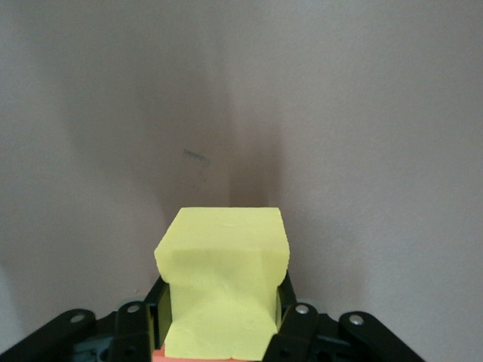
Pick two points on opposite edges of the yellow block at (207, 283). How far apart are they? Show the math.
Real span ~ 5.3 cm
Edge pixels: (169, 283), (279, 283)
Span in the image = 279 - 169 = 110 px
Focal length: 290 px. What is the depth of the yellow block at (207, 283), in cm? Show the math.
Distance from the camera = focal length * real span / span in the image = 290 * 5.3 / 110 = 14.0 cm
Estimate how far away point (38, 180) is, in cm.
21.9
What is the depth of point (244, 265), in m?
0.141
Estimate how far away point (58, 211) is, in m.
0.224
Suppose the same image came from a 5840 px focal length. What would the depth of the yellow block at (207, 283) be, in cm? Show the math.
Distance from the camera = focal length * real span / span in the image = 5840 * 5.3 / 110 = 281.4 cm
